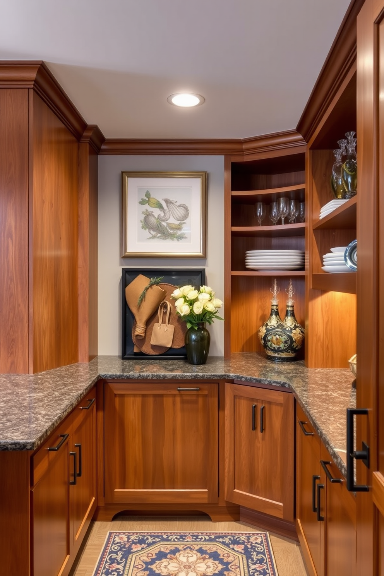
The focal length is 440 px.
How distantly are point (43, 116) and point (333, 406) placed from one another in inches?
77.6

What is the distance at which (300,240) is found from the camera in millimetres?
3148

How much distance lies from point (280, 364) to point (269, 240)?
3.03 feet

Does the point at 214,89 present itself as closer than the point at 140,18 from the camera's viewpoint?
No

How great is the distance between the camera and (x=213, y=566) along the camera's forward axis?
7.06 ft

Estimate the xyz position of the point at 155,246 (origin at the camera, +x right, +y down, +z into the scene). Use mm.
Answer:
(-252, -287, 3037)

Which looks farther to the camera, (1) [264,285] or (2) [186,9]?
(1) [264,285]

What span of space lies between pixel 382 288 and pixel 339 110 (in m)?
1.36

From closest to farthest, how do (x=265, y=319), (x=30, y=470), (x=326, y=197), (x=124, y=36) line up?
(x=30, y=470) < (x=124, y=36) < (x=326, y=197) < (x=265, y=319)

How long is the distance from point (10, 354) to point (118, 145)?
159 centimetres

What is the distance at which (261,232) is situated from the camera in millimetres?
2975

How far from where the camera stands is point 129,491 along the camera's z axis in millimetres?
2566

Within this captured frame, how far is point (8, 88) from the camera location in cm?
211

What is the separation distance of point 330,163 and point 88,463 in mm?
2220

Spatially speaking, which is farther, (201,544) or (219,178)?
(219,178)

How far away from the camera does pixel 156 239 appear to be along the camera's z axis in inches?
120

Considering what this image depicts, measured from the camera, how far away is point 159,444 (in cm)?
256

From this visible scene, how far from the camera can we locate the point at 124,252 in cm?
304

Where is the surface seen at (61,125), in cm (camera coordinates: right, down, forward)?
(-74, -92, 249)

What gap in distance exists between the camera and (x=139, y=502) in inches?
102

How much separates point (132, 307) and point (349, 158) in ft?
5.42

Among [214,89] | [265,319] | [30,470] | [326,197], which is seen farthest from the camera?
[265,319]

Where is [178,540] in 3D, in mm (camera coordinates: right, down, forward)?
(-74, 1371, 2391)
